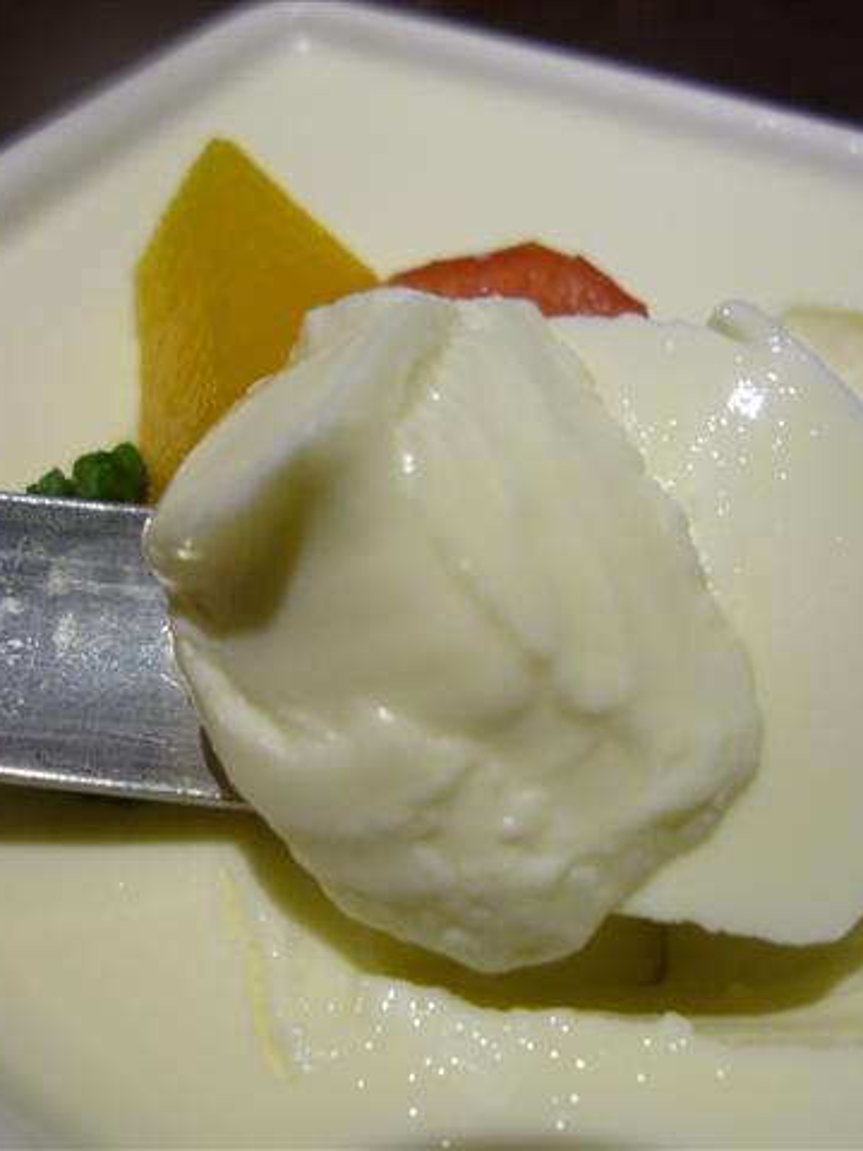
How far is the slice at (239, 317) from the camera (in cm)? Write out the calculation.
Opposite edges: (149, 495), (374, 275)
True size ≈ 3.5 cm
Apparent size = √((374 - 149)² + (495 - 275)²) = 315 px
Focal length ≈ 1110 px
Distance from the camera = focal length · true size / apparent size = 1110 · 3.5 / 315 = 12.3 cm
